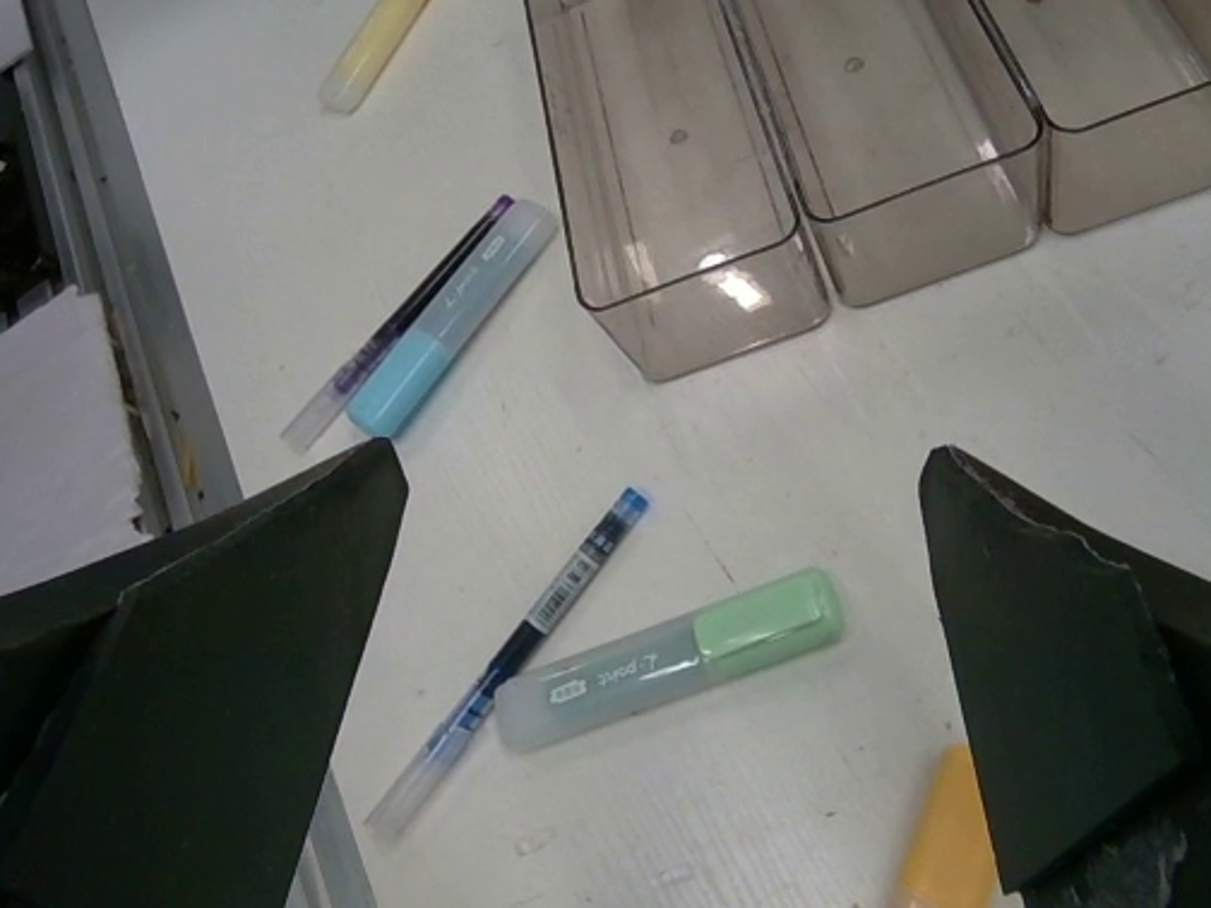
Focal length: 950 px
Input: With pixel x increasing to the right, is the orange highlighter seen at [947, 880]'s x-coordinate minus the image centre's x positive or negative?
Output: positive
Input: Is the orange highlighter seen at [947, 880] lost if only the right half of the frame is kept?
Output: no
